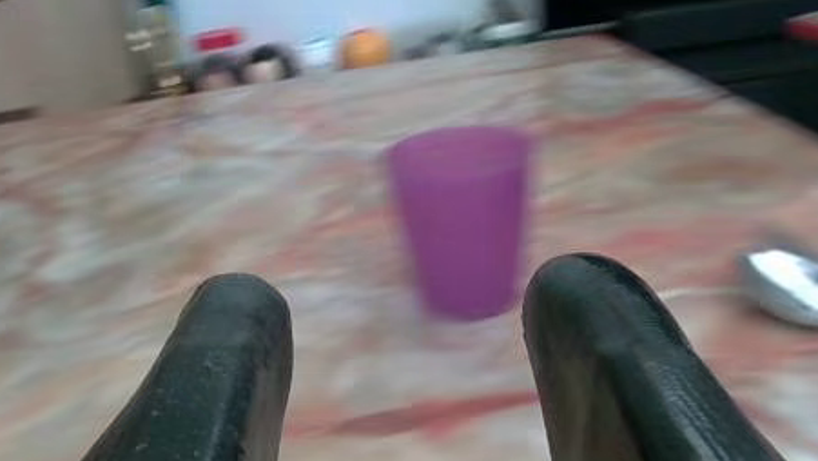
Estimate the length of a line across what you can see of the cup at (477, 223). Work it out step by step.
True size ≈ 6.1 cm
Edge pixels: (399, 223), (526, 223)
Apparent size = 526 - 399 = 127 px
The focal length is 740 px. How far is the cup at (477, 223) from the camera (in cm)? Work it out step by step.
Depth = focal length × true size / apparent size = 740 × 6.1 / 127 = 35.5 cm
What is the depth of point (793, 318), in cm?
31.3
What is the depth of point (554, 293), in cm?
10.2
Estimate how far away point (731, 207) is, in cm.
43.1
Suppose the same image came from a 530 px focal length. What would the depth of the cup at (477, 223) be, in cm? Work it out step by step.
Depth = focal length × true size / apparent size = 530 × 6.1 / 127 = 25.5 cm
